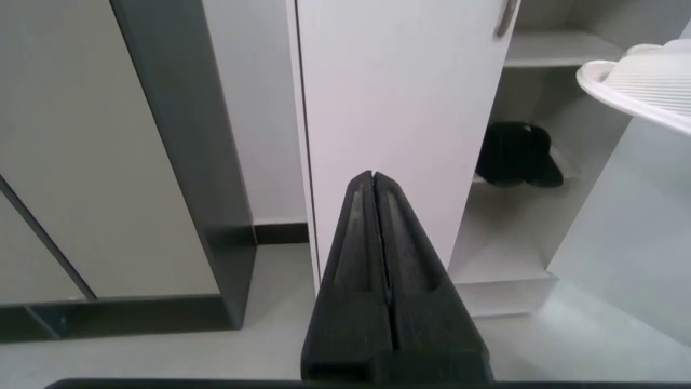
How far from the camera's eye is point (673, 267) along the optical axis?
54.4 cm

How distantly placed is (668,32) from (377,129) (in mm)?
374

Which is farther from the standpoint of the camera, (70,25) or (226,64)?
(226,64)

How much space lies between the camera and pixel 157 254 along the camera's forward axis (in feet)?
1.943

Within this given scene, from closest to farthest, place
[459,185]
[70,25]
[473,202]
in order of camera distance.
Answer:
[70,25] < [459,185] < [473,202]

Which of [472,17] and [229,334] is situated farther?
[229,334]

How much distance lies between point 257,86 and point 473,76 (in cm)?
42.7

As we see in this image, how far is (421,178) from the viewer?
0.512m

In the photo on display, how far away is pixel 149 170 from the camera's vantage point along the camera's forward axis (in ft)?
1.578

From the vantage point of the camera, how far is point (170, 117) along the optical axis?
1.507 ft

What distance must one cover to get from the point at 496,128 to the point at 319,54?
1.427ft

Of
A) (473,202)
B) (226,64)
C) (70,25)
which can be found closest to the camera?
(70,25)

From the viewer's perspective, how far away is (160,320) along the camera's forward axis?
74.6 cm

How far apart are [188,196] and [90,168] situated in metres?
0.127

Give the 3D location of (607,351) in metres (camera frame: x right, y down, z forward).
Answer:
(0.552, 0.315, 0.739)

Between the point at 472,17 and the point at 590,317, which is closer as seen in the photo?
the point at 472,17

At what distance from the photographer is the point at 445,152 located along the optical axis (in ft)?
1.596

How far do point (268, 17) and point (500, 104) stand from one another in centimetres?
48.4

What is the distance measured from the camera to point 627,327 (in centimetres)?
77.1

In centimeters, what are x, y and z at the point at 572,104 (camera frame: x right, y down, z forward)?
(40.7, -16.8, 62.6)

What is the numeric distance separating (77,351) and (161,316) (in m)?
0.192

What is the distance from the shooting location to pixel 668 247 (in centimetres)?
53.4

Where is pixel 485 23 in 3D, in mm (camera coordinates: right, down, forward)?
(153, -188, 381)
